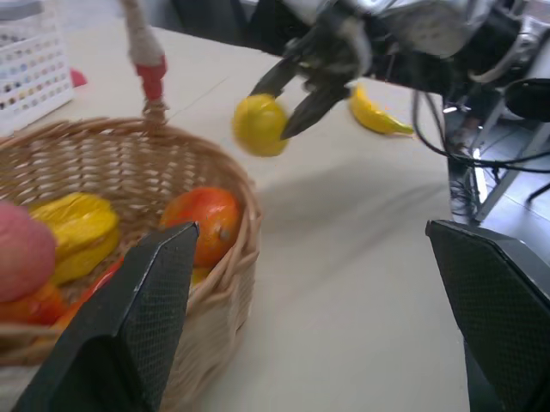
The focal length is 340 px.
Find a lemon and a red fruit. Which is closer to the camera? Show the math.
Lemon: pixel (260, 119), depth ≈ 28.5 cm
Red fruit: pixel (27, 242), depth ≈ 19.4 cm
Depths: 19.4 < 28.5
Closer to the camera: red fruit
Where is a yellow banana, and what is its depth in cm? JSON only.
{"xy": [376, 120], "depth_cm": 52.6}
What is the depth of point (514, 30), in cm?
29.8
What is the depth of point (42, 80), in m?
0.421
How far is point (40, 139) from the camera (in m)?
0.258
